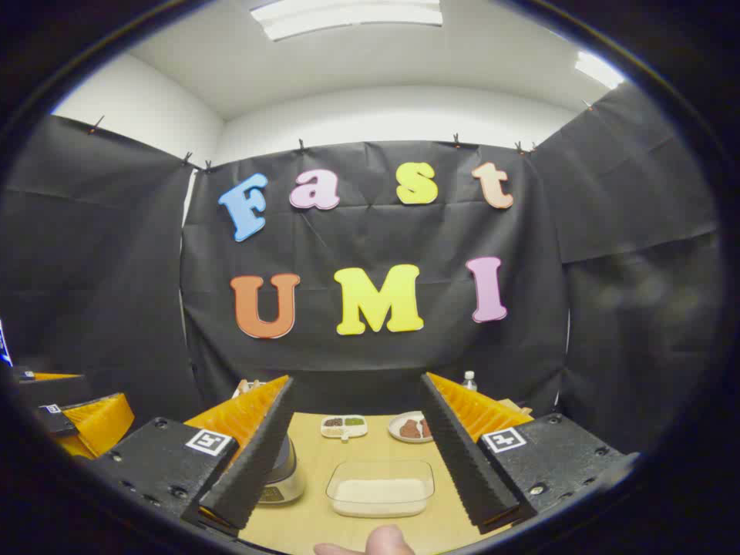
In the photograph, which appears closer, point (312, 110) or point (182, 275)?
point (182, 275)

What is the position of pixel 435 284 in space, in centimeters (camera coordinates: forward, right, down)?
(102.4, 27.7, 3.1)

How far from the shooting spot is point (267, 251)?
3.370 feet

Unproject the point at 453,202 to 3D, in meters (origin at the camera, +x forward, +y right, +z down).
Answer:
(1.096, 0.408, -0.410)

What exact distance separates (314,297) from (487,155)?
1.305m

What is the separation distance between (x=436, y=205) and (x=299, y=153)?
2.541 feet

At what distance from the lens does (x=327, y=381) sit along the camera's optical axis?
92.3 cm

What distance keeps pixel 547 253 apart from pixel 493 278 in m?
0.370

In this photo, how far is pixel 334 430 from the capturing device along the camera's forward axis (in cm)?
67.2

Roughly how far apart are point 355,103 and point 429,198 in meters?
1.362

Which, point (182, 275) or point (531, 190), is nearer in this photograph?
point (182, 275)

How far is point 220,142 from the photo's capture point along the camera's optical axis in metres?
1.572

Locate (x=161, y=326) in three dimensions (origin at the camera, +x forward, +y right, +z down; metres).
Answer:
(0.762, -0.895, 0.237)

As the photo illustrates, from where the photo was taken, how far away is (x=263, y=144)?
151.5 cm

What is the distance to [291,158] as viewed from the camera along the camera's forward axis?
1.110 m

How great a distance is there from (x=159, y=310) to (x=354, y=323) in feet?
2.859

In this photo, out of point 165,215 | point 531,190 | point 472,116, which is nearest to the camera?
point 165,215

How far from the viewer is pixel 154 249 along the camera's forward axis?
2.536 ft

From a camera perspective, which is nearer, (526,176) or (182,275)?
(182,275)

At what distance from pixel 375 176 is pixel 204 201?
34.69 inches

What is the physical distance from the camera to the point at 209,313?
90.9cm

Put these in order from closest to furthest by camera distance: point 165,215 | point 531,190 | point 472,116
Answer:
1. point 165,215
2. point 531,190
3. point 472,116

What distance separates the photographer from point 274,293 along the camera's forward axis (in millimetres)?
995
